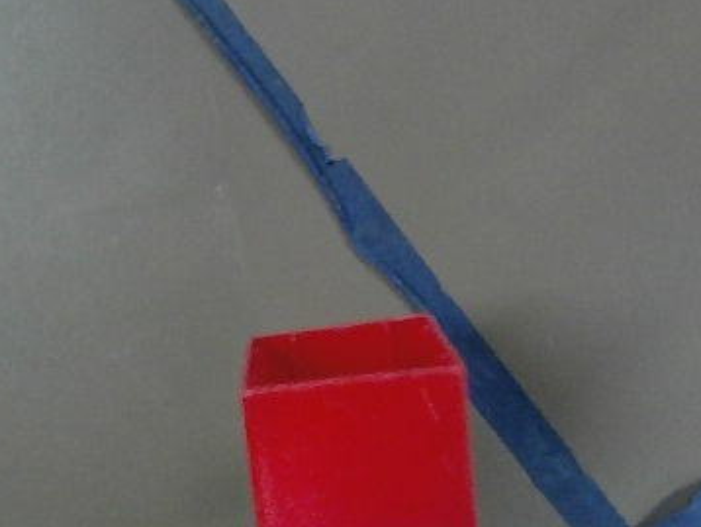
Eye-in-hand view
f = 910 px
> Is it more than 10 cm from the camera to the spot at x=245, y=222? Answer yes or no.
Yes
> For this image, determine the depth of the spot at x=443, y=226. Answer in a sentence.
The depth is 18.0 cm.
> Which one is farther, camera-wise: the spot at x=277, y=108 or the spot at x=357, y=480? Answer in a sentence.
The spot at x=277, y=108, it's more distant.
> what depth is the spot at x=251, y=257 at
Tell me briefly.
About 17.9 cm from the camera.
